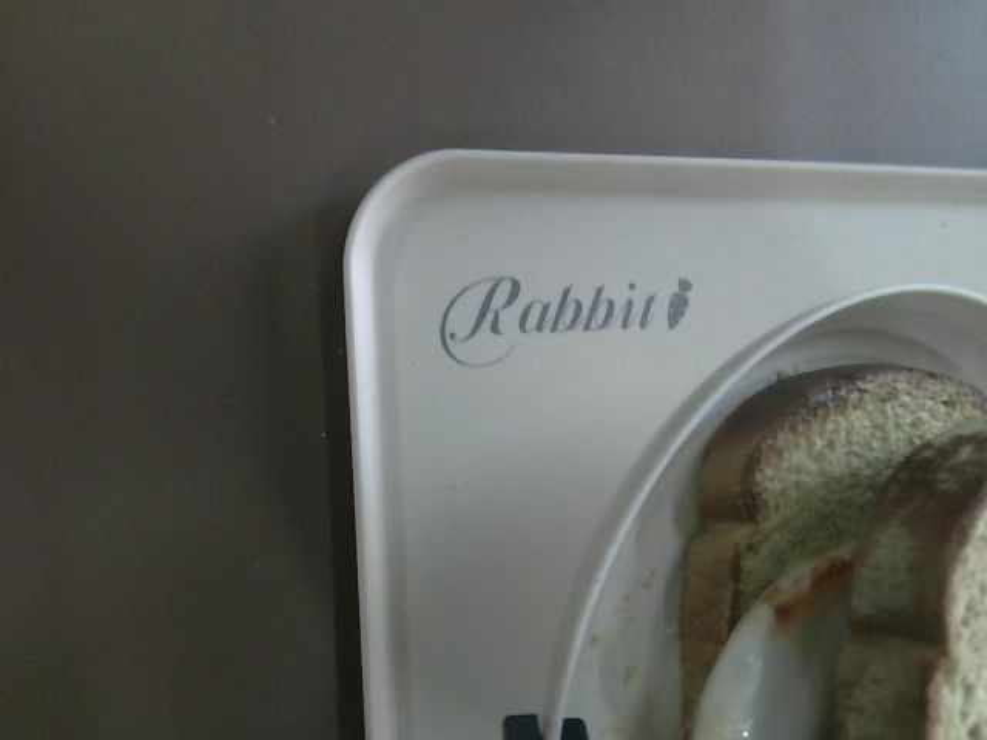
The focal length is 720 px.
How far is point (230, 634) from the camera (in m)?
0.211
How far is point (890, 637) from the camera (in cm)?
14.5
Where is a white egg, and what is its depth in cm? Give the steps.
Position in the image: (768, 686)
Opposite edges: (730, 637), (838, 657)
Size in pixels = sqrt((838 - 730)^2 + (657 - 637)^2) = 110 px
Physical size: about 2.3 cm
Depth = focal length * physical size / size in pixels = 720 * 2.3 / 110 = 15.1 cm
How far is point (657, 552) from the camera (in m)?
0.175
